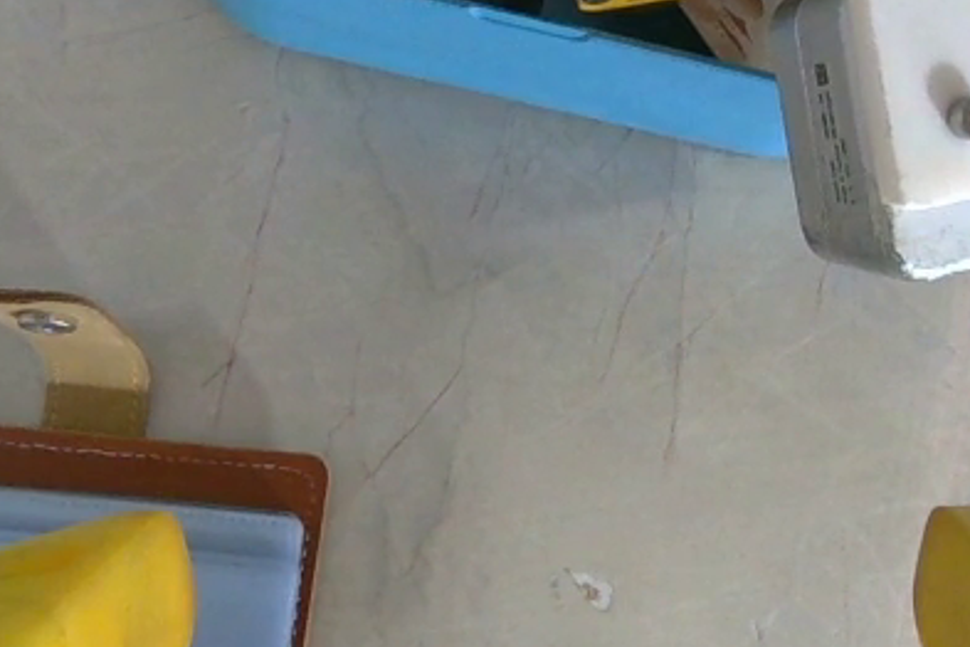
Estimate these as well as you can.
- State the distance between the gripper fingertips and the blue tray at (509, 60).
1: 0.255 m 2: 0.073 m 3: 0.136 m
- 3
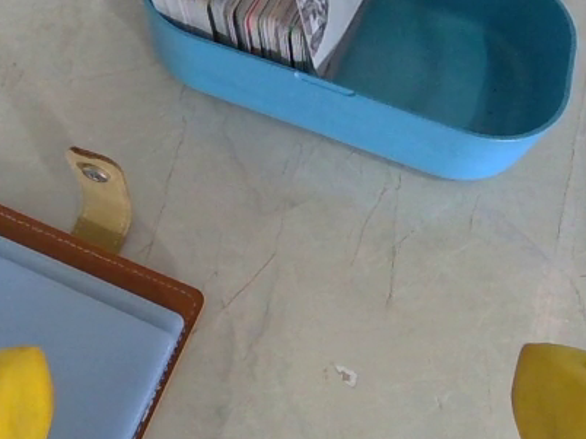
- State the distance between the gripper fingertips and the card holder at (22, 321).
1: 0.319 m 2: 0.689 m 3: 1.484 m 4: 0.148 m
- 4
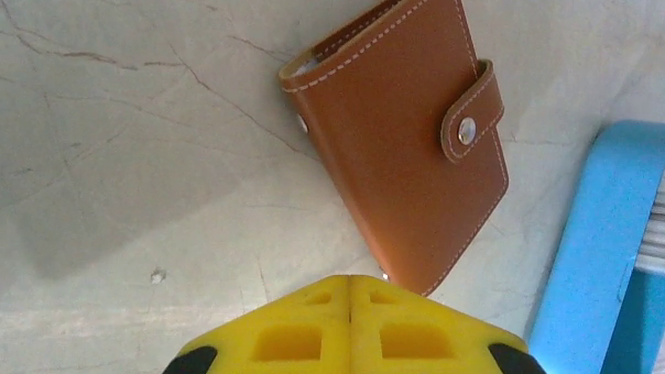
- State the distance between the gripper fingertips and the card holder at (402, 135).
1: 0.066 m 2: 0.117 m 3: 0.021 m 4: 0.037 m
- 1
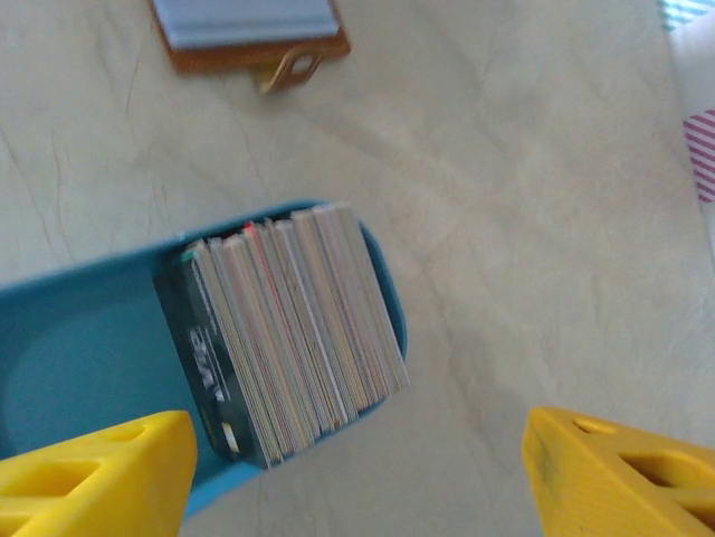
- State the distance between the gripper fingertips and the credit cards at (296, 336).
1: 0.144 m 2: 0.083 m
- 2
